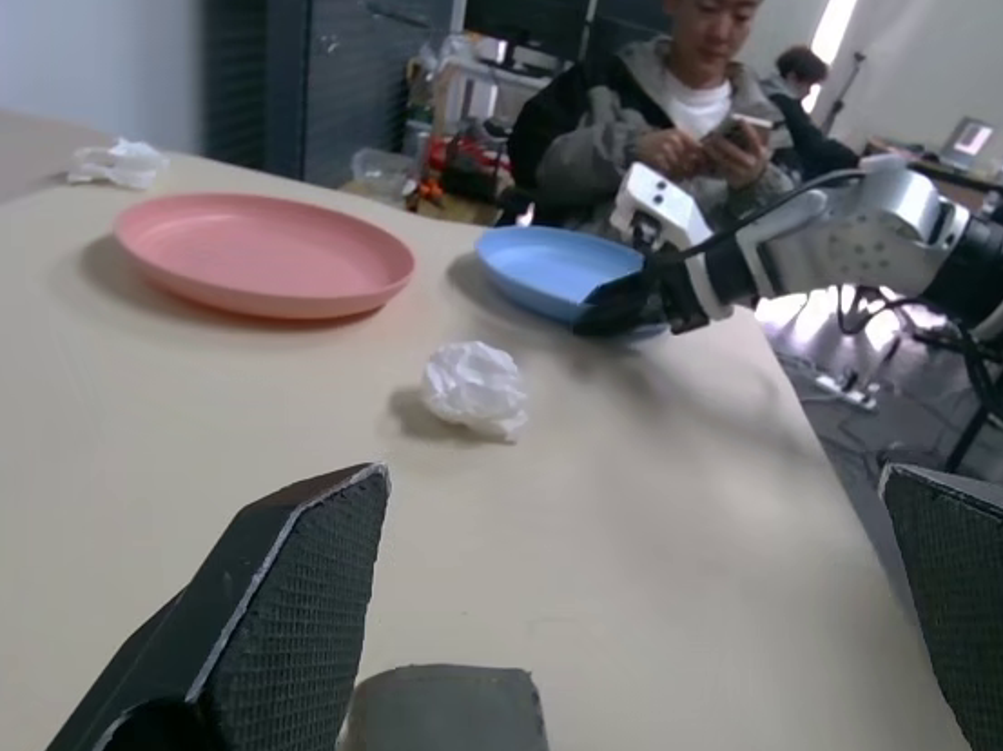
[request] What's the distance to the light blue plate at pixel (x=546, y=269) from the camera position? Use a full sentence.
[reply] Measured from the camera, the light blue plate at pixel (x=546, y=269) is 637 mm away.
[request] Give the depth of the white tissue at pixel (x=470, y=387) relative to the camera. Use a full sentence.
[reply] The z-distance from the camera to the white tissue at pixel (x=470, y=387) is 366 mm.
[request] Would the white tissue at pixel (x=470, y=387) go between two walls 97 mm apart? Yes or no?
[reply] Yes.
